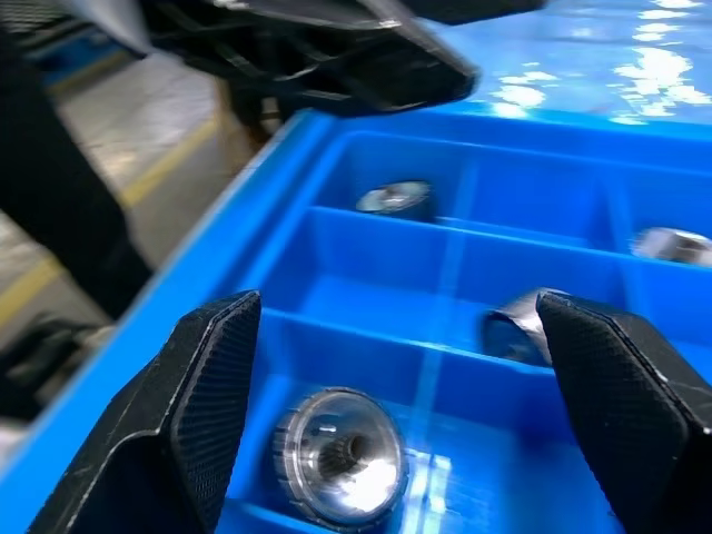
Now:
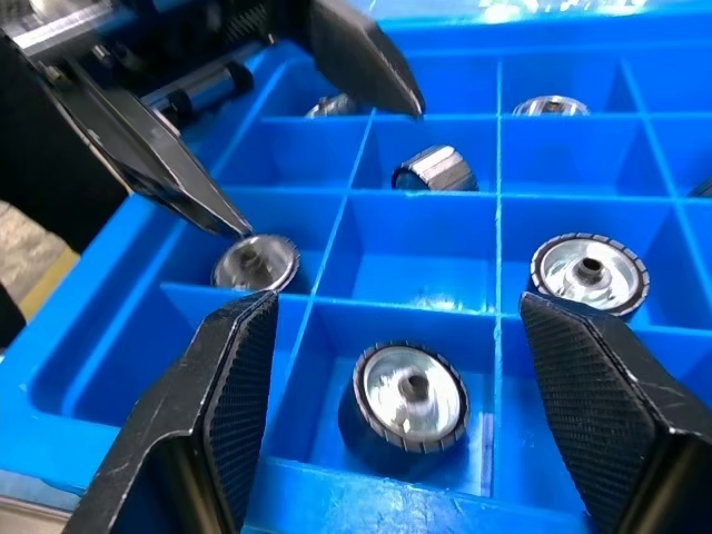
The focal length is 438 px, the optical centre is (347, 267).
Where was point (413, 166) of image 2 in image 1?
[511, 313]
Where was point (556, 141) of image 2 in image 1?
[692, 297]
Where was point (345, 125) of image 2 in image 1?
[418, 232]
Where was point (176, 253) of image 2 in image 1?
hidden
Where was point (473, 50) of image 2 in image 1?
[582, 159]
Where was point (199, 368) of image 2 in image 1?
on the gripper
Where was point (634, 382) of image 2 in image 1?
on the gripper
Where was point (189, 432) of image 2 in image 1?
on the gripper
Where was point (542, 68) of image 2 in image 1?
[664, 193]
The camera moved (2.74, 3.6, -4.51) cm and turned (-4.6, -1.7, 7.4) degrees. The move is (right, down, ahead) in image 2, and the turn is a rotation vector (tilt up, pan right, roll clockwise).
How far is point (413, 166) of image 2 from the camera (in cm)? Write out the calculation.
In image 1: (511, 313)
Lens distortion: small
With the camera's turn undone = (511, 313) rotated by (4.6, 1.7, -7.4) degrees = (528, 256)
Shift in x = 528 - 413 = 115 px
Pixels from centre = 528 - 347 = 181 px
Depth = (focal length * move right - pixels from centre * move ahead) / shift = (438 * 2.74 - 181 * (-4.51)) / 115 = (1200.12 - (-816.31)) / 115 = 2016.43 / 115 = 17.5 cm
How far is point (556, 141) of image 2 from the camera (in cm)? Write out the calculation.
In image 1: (692, 297)
Lens distortion: too large to triangulate
Estimated depth ~ 17.8 cm
